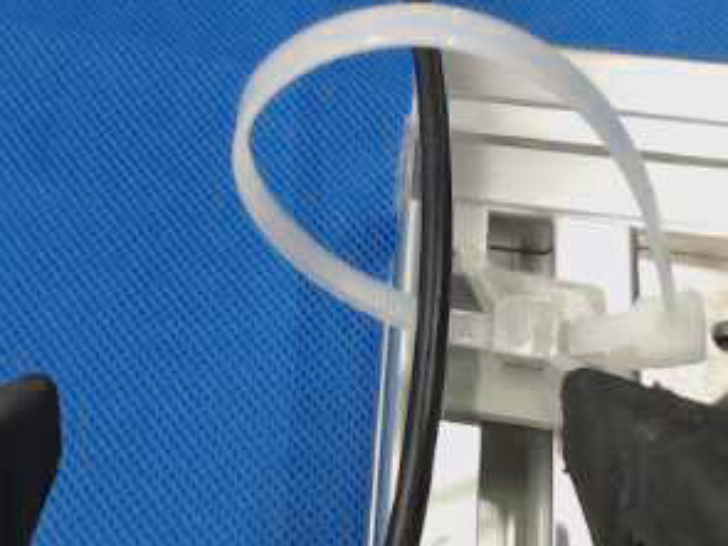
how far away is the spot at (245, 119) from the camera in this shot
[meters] Roughly 0.153 meters from the viewpoint.
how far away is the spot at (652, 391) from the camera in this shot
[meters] Roughly 0.139 meters from the viewpoint.
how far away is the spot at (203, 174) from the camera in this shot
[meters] Roughly 0.234 meters from the viewpoint.
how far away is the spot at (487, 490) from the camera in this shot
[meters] Roughly 0.182 meters from the viewpoint.
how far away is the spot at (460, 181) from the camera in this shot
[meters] Roughly 0.200 meters from the viewpoint.
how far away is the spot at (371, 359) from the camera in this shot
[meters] Roughly 0.219 meters from the viewpoint.
